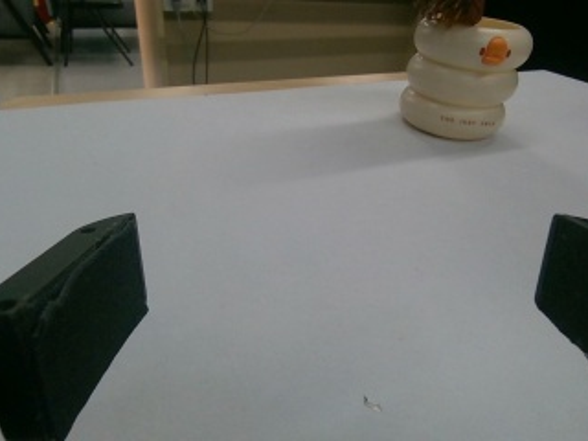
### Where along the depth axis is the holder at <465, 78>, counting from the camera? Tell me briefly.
In camera coordinates, the holder at <465, 78> has a depth of 0.347 m.

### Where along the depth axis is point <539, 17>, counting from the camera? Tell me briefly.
In camera coordinates, point <539, 17> has a depth of 1.193 m.

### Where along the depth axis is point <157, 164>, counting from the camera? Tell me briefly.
In camera coordinates, point <157, 164> has a depth of 0.297 m.

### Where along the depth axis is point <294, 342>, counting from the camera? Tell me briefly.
In camera coordinates, point <294, 342> has a depth of 0.174 m.

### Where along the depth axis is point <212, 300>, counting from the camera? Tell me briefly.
In camera coordinates, point <212, 300> has a depth of 0.191 m.

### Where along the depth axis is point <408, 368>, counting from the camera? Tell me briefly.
In camera coordinates, point <408, 368> has a depth of 0.168 m.

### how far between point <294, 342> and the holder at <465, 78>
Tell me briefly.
A straight line from point <294, 342> to the holder at <465, 78> would be 0.291 m long.

